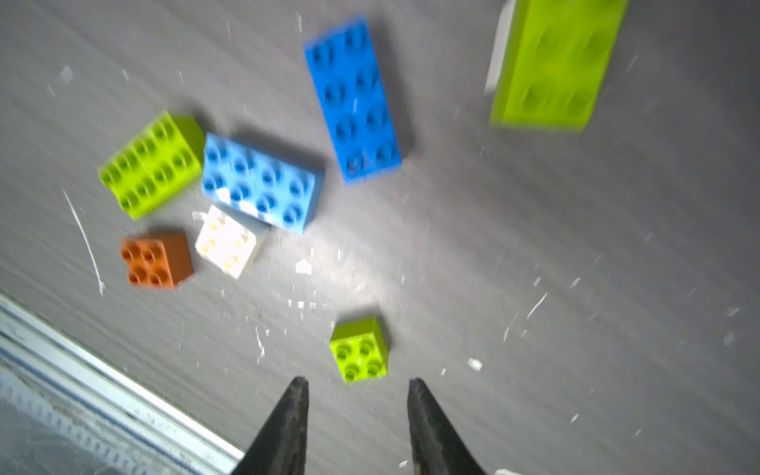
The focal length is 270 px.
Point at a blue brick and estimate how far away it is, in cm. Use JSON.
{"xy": [341, 60], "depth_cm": 12.3}
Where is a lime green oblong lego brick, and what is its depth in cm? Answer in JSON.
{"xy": [156, 164], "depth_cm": 15.4}
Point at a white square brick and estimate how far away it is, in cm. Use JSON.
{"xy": [228, 243], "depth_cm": 16.4}
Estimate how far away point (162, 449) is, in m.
0.26
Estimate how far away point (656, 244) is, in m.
0.14
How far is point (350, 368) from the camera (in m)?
0.18
